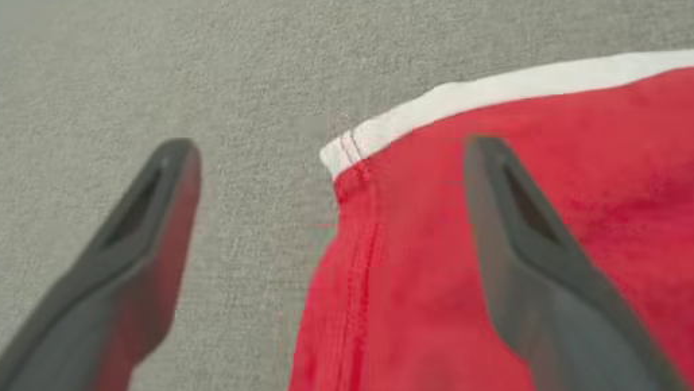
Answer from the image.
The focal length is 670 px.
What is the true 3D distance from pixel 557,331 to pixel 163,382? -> approximately 20.0 centimetres
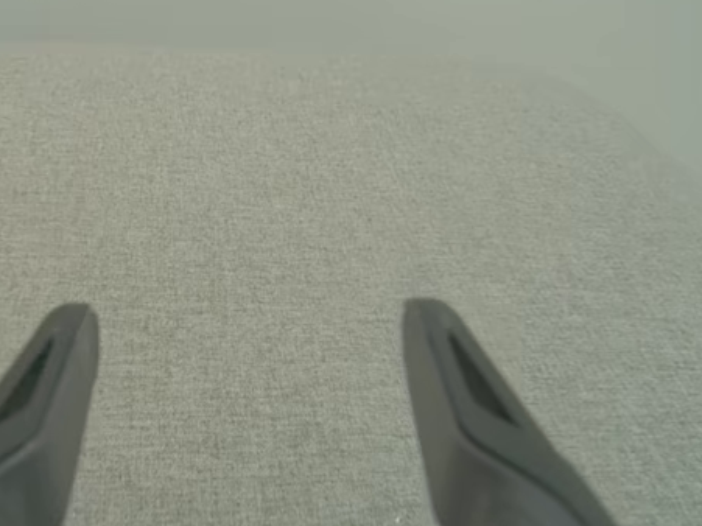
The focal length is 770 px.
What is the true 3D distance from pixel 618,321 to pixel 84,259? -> approximately 20.4 centimetres
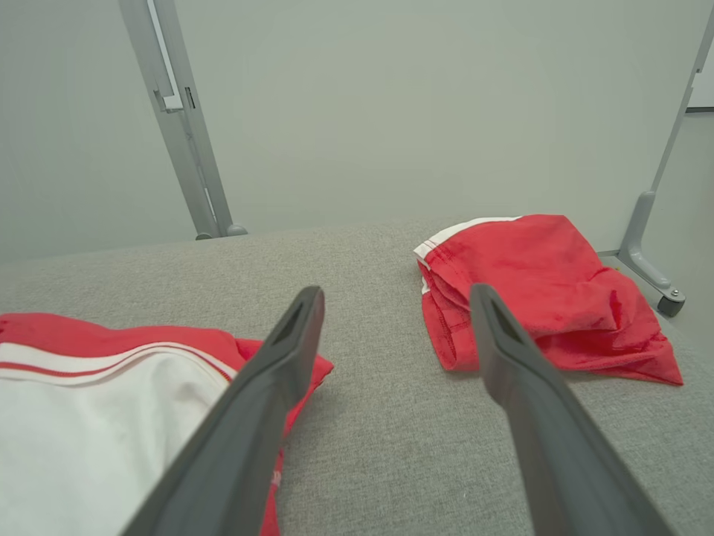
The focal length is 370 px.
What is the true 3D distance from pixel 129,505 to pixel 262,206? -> approximately 63.6 centimetres
